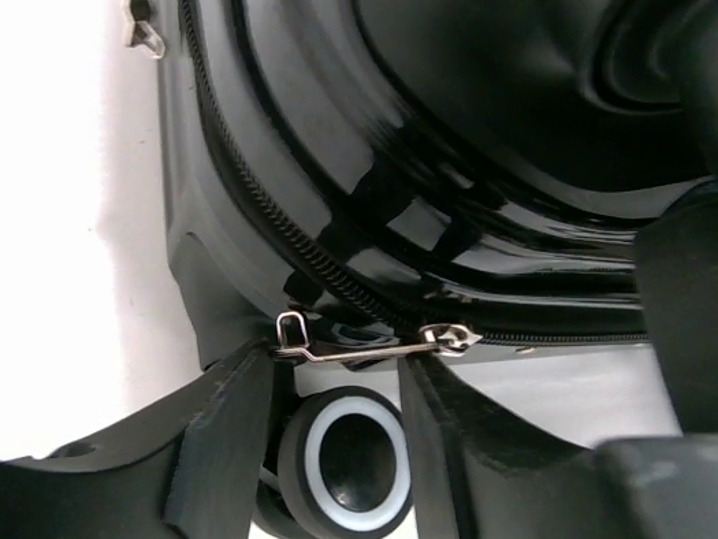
Operator: quick check: the black shell seen at (460, 118) or the caster wheel seen at (353, 465) closer to cam? Reply in plain English.
Robot: Of the black shell seen at (460, 118) and the caster wheel seen at (353, 465), the one in front from the camera's view is the black shell.
Operator: Camera distance of point (401, 104)? Round it. Reply in plain English.
Robot: The distance from the camera to point (401, 104) is 4 inches.
Operator: What's the distance to point (96, 371) from the camera position? Round it. Reply in plain English.
Robot: The range from the camera to point (96, 371) is 8 inches.
Operator: Taking depth into account, what's the distance between the caster wheel seen at (353, 465) and the black shell seen at (460, 118)? Round it. Reply in plain English.
Robot: Going straight from the caster wheel seen at (353, 465) to the black shell seen at (460, 118) covers 5 inches.
Operator: What's the distance between point (37, 101) and point (401, 104)? Round it. Reply in plain English.
Robot: Point (401, 104) lies at a distance from point (37, 101) of about 8 inches.
